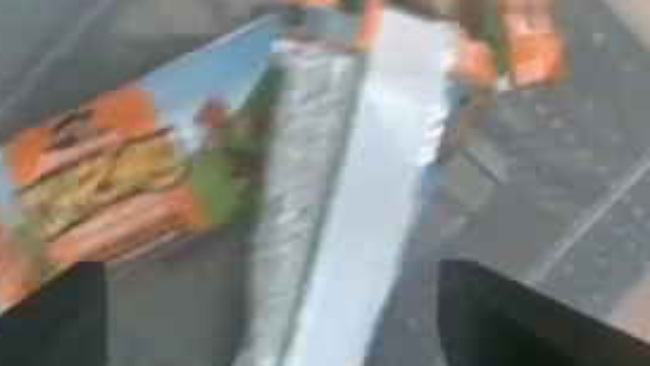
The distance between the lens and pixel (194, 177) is 149 millimetres.
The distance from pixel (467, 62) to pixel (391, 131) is 21 millimetres.
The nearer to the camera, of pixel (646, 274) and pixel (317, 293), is pixel (317, 293).
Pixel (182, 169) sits 148 millimetres from the camera.
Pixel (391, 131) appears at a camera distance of 144 millimetres.
